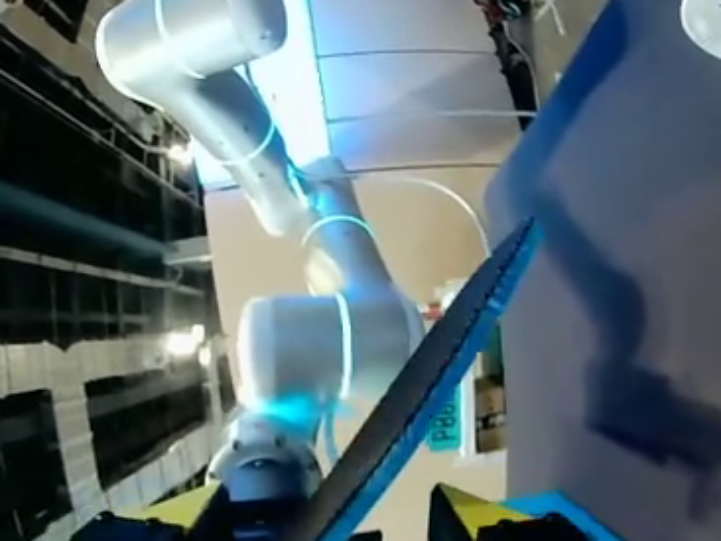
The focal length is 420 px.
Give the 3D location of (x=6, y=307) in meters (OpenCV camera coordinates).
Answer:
(-4.285, 0.276, 3.718)

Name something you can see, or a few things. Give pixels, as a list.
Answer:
- insole (414, 390)

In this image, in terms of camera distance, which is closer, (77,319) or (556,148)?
(556,148)

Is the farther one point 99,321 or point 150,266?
point 150,266

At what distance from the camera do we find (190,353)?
288.79 inches

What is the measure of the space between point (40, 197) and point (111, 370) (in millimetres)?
2839

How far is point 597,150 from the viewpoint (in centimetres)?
46.9

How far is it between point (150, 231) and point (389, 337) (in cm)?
724.6

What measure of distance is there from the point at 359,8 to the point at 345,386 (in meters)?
2.590

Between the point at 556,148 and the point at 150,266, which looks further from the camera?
the point at 150,266

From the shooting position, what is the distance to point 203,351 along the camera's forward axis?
7.481 meters

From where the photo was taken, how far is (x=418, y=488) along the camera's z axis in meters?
2.319

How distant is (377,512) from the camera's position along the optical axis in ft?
7.570

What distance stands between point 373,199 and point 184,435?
6.729 meters

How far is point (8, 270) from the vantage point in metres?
3.787

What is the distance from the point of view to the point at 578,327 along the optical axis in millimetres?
572

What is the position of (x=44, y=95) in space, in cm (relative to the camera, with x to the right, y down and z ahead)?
(-420.7, -263.2, 414.0)

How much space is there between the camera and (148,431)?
19.694 feet
